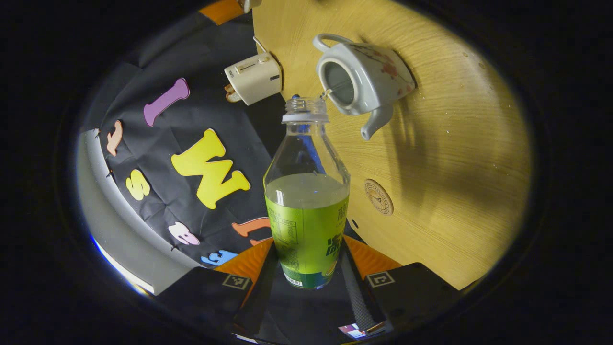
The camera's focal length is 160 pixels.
Prompt: Please tell me the depth of the spot at (398, 213) as seen from the camera. [millimetres]
Response: 261mm

Prompt: How far back from the lens is the spot at (202, 111) (millimetres)?
Response: 505mm

Prompt: Tell me how far into the scene the round wooden coaster at (378, 196) sits, measured from the camera. [millimetres]
Response: 304mm

Prompt: Depth reading at the spot at (196, 219) (millimetres)?
Response: 644mm

Prompt: Hey, which is nearer the camera, the spot at (402, 211) or the spot at (214, 241)?
Response: the spot at (402, 211)

Prompt: Camera-to-spot at (386, 231) range (millimetres)?
Response: 354mm

